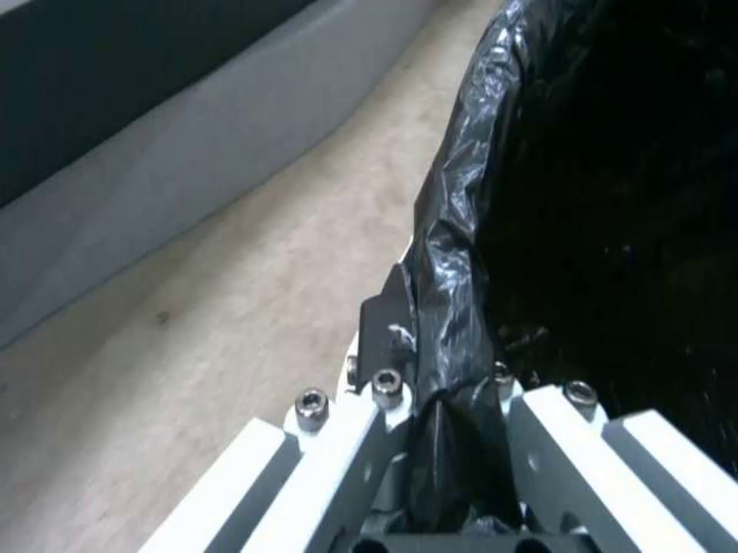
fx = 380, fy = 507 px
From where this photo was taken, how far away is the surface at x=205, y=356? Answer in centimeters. Approx. 48.1 cm.
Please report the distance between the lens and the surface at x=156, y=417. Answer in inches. Approx. 17.5 in.
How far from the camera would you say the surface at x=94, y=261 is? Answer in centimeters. Approx. 53.4 cm.
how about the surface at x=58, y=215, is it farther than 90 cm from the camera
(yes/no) No.
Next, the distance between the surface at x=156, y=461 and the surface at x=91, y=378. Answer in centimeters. Approx. 14.7 cm.
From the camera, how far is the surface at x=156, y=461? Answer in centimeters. Approx. 41.5 cm.
